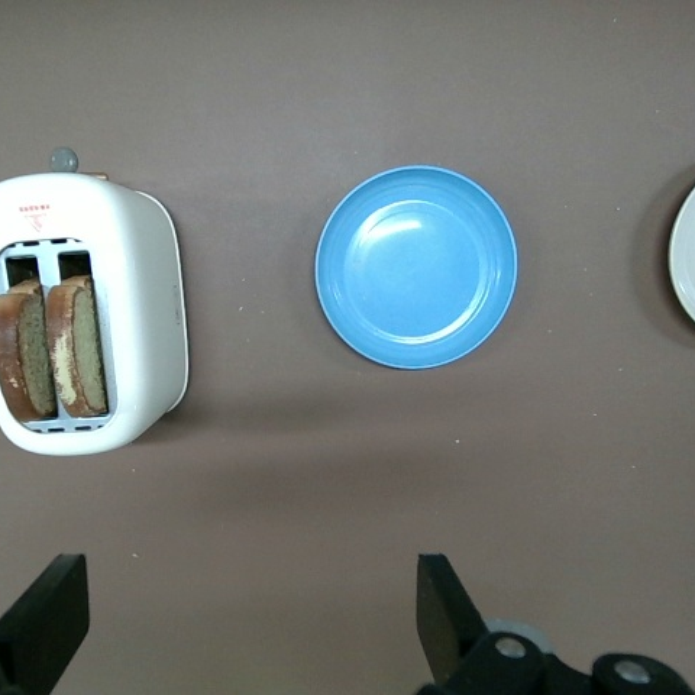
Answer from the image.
Camera-to-toaster range? Measure in centimetres. Just the number.
41.4
Camera-to-slice at (x=71, y=317) range? Measure in centimetres. Just the number.
38.8
If you measured the slice at (x=71, y=317) with a tape, what would you get along its longest side? Measure in centimetres. Just the number.
10.0
Measure the straight-line distance from the slice at (x=71, y=317) to the toaster at (x=51, y=230). Measure in centimetres. Just the number.
7.6
